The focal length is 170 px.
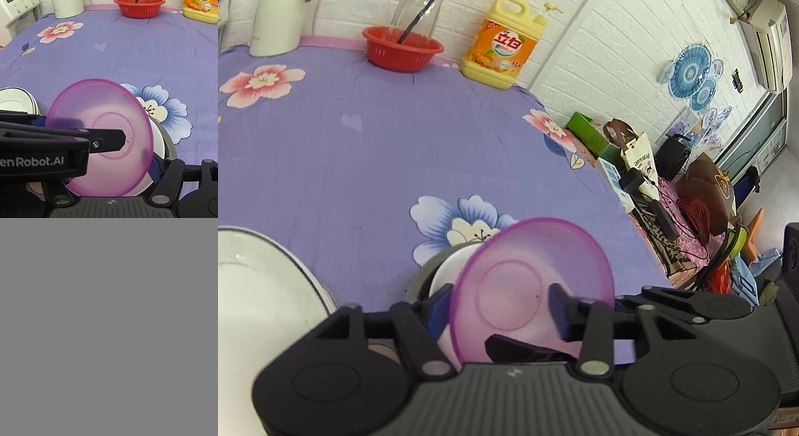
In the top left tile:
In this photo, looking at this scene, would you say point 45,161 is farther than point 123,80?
No

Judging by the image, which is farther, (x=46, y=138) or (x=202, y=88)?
(x=202, y=88)

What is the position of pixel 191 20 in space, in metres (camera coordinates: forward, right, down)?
(0.499, 0.299, -0.323)

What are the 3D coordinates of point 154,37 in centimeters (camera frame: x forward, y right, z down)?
(41.2, 12.1, -19.1)

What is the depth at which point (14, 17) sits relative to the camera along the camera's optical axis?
57.2cm

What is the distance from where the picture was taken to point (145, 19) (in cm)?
51.2

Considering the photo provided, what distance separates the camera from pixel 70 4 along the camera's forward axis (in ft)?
1.905

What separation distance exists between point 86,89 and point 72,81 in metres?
0.185

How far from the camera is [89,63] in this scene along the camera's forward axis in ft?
1.168

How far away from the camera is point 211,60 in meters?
0.326

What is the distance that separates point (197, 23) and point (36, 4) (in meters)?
0.738

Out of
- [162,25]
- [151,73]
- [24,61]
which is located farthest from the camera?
[162,25]

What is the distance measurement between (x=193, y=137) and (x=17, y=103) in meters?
0.292

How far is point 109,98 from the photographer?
0.463 feet

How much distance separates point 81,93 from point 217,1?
0.603m

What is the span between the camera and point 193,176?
0.079 m

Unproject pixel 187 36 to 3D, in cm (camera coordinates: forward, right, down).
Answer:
(40.8, 22.1, -20.3)

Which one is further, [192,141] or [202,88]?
[202,88]

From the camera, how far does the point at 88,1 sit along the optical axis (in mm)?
670

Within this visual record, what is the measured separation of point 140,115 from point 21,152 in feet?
0.297

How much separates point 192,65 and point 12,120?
1.117ft

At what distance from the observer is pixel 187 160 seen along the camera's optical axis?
0.194 m

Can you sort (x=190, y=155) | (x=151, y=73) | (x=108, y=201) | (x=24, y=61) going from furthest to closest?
(x=24, y=61) > (x=151, y=73) > (x=190, y=155) > (x=108, y=201)
